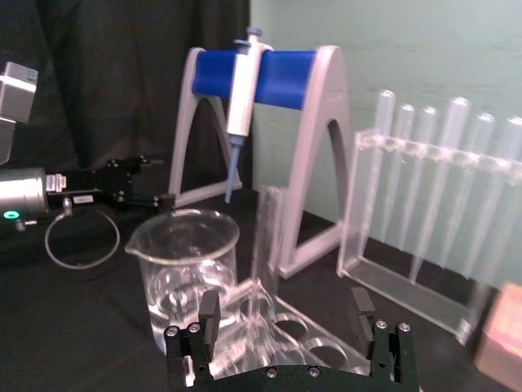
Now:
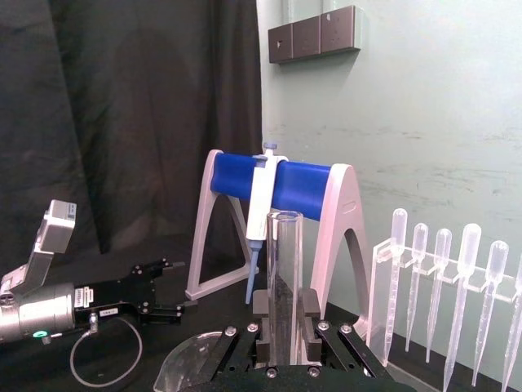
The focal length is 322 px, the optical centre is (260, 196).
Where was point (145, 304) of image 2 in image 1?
[121, 192]
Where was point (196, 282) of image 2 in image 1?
[177, 188]
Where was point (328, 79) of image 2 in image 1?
out of view
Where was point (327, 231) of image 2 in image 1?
[309, 118]
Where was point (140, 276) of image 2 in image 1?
[116, 169]
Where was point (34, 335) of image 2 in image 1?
[5, 215]
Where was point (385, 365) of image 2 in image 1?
[359, 261]
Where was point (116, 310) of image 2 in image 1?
[91, 198]
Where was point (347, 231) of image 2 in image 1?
[331, 123]
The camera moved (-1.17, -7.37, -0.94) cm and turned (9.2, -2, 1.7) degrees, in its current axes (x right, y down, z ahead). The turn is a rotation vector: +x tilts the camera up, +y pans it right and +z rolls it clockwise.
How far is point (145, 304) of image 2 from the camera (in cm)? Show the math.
Same point in image 1: (121, 192)
Lens distortion: small
With the camera's turn undone = (121, 192) rotated by (-9.2, 2, -1.7) degrees = (133, 248)
Shift in y = 248 − 304 = -56 px
Pixels from centre = 248 − 196 = 52 px
Depth = (focal length × move down − pixels from centre × move ahead) / shift = (322 × (-7.37) − 52 × (-0.94)) / (-56) = (-2373.14 − (-48.88)) / (-56) = -2324.26 / (-56) = 41.5 cm
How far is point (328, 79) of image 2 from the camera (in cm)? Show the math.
Same point in image 1: out of view, so can't triangulate
Depth ≈ 81.3 cm
